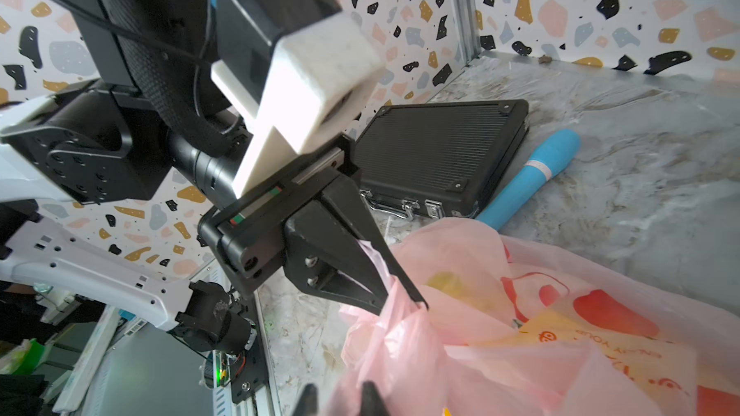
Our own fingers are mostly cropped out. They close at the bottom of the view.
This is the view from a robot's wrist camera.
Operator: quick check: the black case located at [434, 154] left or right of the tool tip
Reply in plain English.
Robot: In the photo, the black case located at [434, 154] is found to the right of the gripper.
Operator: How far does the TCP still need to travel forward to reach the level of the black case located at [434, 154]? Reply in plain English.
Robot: The remaining forward travel before the fingers are even with the black case located at [434, 154] is 40.5 centimetres.
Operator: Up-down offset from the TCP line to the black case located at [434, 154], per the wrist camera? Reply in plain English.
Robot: Seen from the wrist camera, the black case located at [434, 154] sits off the gripper axis vertically, at 0.4 centimetres up.
